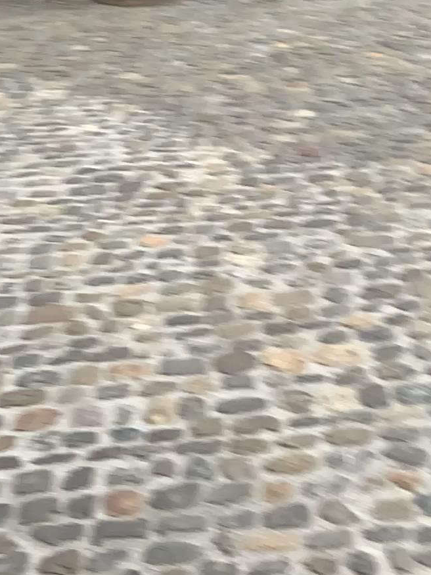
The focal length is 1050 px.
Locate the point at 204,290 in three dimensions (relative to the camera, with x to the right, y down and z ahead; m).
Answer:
(-0.03, 0.01, 3.09)

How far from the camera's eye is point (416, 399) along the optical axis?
2560mm

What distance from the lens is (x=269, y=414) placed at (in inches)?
99.8

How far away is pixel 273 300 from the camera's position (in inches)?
119

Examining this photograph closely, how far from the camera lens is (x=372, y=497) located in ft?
7.37

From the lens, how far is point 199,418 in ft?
8.31

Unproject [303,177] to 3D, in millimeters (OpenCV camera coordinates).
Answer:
(318, -399, 3799)

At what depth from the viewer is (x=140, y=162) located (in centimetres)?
398

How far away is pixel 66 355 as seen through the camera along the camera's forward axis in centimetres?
281

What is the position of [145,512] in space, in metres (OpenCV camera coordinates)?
(-0.15, 0.47, 2.24)

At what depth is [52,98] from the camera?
186 inches

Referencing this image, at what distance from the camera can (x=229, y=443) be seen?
96.2 inches
